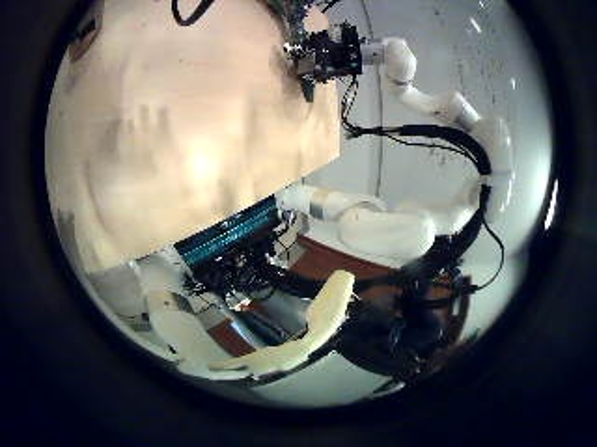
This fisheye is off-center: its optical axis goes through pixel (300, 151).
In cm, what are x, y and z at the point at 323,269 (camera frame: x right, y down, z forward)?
(22.1, 114.1, 109.8)

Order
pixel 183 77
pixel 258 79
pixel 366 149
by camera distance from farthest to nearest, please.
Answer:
pixel 366 149 > pixel 258 79 > pixel 183 77

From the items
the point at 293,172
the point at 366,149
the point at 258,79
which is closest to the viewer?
the point at 258,79

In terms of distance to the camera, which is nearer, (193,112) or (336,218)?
(193,112)

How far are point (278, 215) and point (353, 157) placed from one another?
87.4 cm

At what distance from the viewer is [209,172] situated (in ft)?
0.804

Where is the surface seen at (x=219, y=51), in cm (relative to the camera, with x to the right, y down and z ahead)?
(-17.3, -21.2, 23.1)

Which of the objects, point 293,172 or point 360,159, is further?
point 360,159

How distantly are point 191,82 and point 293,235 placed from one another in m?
1.756

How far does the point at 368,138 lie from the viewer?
1.034 metres

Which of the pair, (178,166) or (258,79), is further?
(258,79)

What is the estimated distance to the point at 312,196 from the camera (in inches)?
15.64

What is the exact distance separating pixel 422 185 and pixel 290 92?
109.8 centimetres

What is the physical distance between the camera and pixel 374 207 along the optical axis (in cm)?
31.6

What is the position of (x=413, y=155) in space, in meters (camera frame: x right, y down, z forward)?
(0.800, 0.030, 0.836)

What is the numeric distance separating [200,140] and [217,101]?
84mm

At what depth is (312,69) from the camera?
30.6 centimetres

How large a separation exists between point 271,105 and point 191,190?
0.901 ft

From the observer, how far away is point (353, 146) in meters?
1.125

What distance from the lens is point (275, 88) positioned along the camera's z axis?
36.5 cm

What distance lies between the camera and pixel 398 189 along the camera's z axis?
94.1 cm

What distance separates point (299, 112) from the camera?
0.453 meters

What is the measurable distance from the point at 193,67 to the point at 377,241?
1.594ft
